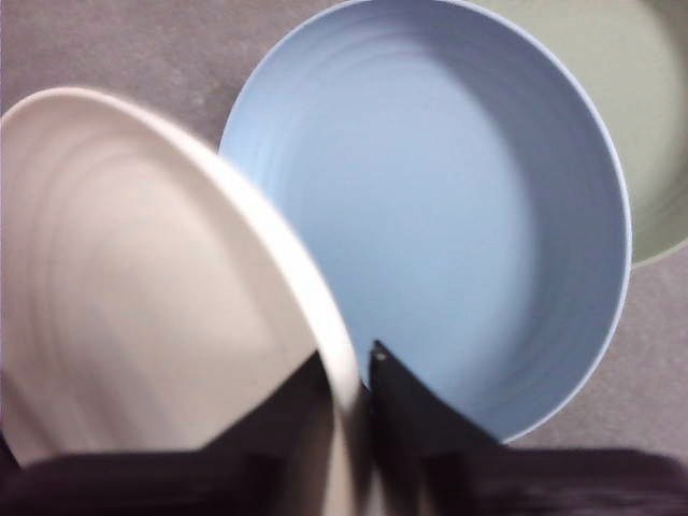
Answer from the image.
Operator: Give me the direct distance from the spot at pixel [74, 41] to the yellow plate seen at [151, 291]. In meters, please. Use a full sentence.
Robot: distance from the spot at pixel [74, 41] to the yellow plate seen at [151, 291] is roughly 0.303 m
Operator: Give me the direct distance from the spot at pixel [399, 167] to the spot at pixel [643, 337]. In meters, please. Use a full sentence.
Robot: distance from the spot at pixel [399, 167] to the spot at pixel [643, 337] is roughly 0.250 m
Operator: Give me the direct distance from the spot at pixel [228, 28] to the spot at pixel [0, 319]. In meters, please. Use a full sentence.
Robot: distance from the spot at pixel [228, 28] to the spot at pixel [0, 319] is roughly 0.302 m
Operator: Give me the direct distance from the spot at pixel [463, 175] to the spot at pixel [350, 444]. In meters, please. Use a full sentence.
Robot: distance from the spot at pixel [463, 175] to the spot at pixel [350, 444] is roughly 0.139 m
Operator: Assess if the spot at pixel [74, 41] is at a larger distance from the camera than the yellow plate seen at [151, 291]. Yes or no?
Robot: Yes.
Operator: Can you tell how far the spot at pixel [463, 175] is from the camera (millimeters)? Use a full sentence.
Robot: The spot at pixel [463, 175] has a depth from the camera of 215 mm.
